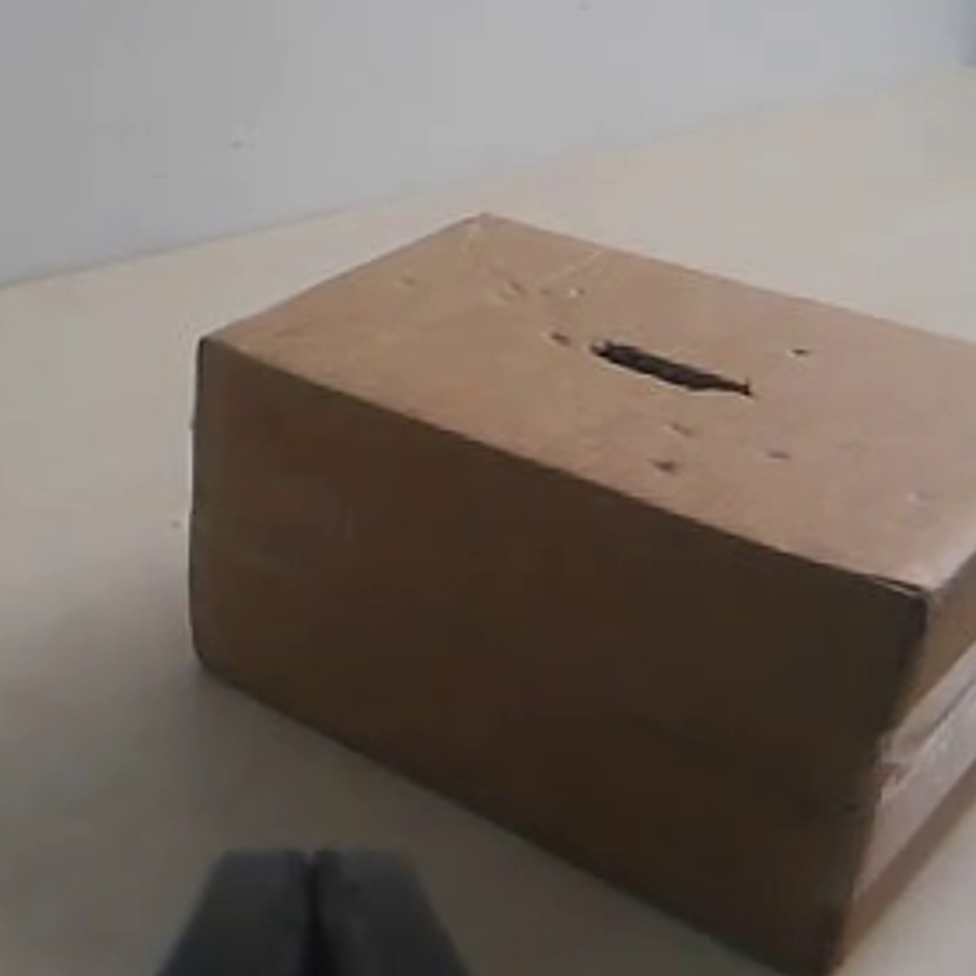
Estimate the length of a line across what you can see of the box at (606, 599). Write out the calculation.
True size: about 16.3 cm
Edges: (541, 840), (695, 272)
Size in the image = sqrt((695 - 541)^2 + (840 - 272)^2) = 589 px
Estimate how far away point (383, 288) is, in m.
0.473
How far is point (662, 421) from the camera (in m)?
0.405
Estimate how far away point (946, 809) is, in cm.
42.3
